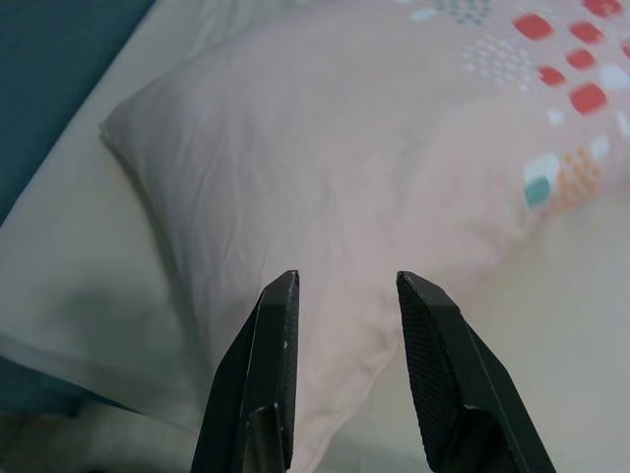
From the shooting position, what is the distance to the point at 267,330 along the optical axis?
0.08 metres

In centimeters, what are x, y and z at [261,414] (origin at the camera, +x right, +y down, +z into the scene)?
(-0.9, 3.1, 6.8)

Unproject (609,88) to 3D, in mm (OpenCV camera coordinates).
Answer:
(236, -113, 316)

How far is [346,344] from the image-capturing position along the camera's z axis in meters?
0.24

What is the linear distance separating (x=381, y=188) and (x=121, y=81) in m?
0.40

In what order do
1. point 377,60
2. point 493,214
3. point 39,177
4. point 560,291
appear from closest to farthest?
point 493,214 → point 377,60 → point 560,291 → point 39,177

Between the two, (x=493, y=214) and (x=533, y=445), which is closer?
(x=533, y=445)

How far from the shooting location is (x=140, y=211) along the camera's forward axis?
0.39 metres

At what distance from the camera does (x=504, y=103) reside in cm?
29.4

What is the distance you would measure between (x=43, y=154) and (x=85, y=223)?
0.13m

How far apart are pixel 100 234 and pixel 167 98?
152 millimetres

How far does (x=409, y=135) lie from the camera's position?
0.901ft

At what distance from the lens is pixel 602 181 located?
0.32 meters

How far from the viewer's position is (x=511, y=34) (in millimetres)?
333

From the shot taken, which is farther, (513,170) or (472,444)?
(513,170)

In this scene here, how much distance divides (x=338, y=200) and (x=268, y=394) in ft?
0.63

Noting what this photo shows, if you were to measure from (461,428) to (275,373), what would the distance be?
3.5cm

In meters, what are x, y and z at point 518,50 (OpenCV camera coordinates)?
(0.167, -0.145, 0.322)

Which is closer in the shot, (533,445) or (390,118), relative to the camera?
(533,445)

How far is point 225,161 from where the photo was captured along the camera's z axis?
0.27m

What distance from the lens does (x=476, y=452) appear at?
0.238 feet

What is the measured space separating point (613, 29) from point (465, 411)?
414 mm

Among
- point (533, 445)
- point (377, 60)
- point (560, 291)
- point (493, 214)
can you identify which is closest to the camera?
point (533, 445)
